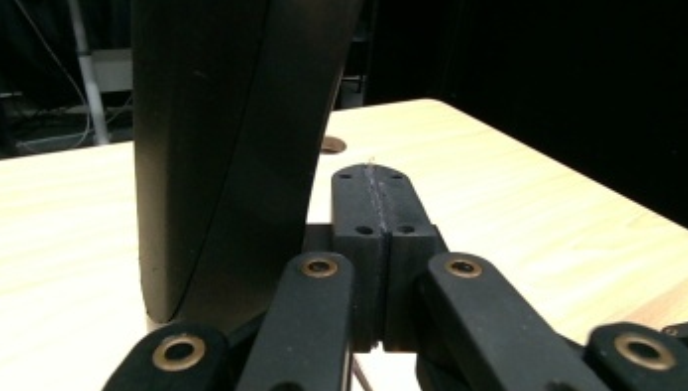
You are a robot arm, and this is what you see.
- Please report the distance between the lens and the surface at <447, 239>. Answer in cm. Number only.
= 37.8
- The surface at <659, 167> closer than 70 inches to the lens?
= Yep.
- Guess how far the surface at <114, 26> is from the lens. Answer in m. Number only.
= 1.753
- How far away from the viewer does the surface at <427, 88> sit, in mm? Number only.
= 1478
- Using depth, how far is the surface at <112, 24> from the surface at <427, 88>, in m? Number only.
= 1.307
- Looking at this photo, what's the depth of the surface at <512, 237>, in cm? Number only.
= 39.3
